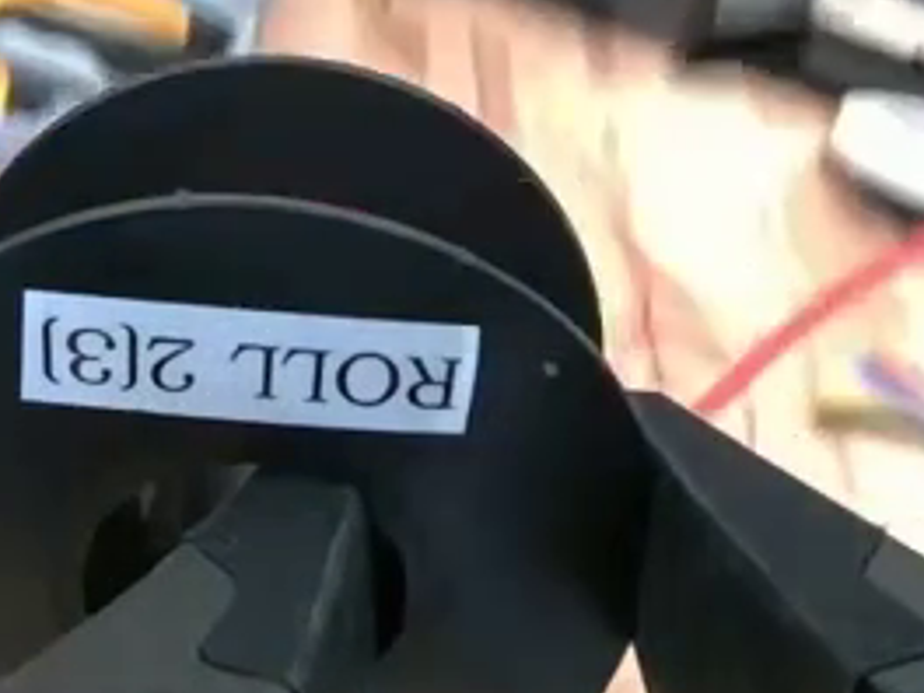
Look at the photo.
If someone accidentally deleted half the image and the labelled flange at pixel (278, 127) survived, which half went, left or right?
right

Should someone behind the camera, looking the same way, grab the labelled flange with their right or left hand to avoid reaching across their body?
left

